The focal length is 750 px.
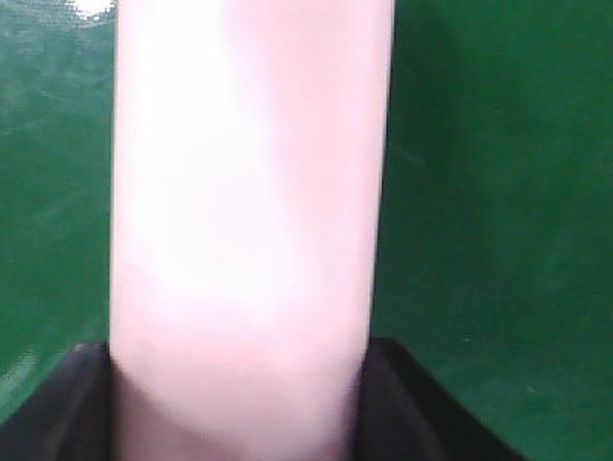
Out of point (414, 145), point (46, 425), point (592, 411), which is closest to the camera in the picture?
point (46, 425)

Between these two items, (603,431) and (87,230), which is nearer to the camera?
(87,230)

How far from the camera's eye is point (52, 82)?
20.1 centimetres

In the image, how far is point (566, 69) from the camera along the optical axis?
0.203m

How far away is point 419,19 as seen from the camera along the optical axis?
198 millimetres

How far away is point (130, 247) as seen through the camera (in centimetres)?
11.1

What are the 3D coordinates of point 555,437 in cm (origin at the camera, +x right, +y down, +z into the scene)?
(7.4, 6.2, 23.8)

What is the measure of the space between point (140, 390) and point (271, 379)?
20 millimetres

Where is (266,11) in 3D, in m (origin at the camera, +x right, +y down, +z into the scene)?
(-0.005, -0.030, 0.101)

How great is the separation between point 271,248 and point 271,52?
2.7 centimetres

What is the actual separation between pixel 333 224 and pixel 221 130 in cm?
2.2

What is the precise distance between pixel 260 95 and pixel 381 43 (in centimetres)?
2.2

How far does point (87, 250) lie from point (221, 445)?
0.142 m

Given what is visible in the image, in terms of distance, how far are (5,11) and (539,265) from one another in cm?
16.3

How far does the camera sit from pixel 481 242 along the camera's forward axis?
0.218 m

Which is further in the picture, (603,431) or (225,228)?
(603,431)

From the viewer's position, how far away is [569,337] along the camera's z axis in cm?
22.7

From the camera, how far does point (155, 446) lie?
8.5 cm

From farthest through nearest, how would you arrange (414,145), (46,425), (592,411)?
1. (592,411)
2. (414,145)
3. (46,425)

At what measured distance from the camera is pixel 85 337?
221mm

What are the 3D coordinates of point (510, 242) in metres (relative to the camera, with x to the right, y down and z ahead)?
(0.057, 0.003, 0.218)

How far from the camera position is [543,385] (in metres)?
0.233

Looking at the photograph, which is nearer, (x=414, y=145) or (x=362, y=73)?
(x=362, y=73)
